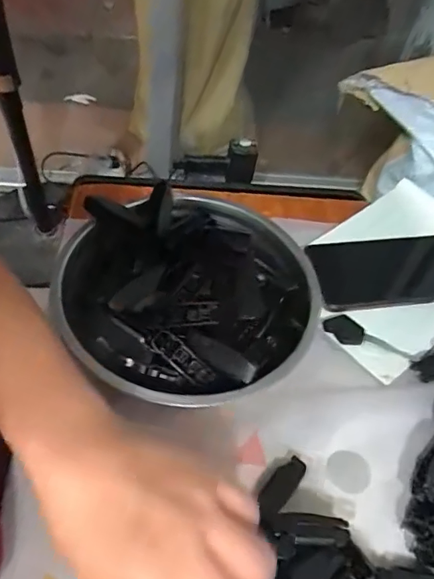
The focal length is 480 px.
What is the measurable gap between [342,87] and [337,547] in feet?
3.391

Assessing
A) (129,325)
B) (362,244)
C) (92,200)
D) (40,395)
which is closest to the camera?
(40,395)

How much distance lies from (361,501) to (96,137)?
153.2cm

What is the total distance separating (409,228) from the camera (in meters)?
0.501

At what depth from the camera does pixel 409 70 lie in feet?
3.455

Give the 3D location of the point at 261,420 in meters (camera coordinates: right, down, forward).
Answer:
(0.032, 0.098, 0.363)

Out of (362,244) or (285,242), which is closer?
(285,242)

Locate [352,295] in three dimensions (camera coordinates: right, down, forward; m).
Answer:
(0.121, 0.005, 0.446)

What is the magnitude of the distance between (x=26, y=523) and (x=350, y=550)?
206mm

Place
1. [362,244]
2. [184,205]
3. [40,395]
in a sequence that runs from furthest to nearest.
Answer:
[362,244]
[184,205]
[40,395]

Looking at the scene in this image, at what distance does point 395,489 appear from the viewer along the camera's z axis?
0.357 metres

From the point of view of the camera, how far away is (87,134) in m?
1.643

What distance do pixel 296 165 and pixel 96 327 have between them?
1.520 m

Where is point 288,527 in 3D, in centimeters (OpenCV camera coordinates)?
(4.4, 14.9, 30.6)

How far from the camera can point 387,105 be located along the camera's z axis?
1011 millimetres

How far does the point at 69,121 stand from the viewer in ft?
5.436

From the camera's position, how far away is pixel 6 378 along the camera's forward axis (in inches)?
9.74

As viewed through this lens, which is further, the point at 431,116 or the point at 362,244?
the point at 431,116

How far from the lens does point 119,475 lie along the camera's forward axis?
220 mm

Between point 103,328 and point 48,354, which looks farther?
point 103,328

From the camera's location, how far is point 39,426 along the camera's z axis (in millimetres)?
235

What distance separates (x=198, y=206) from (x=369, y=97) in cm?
78.4

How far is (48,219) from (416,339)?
1015 millimetres
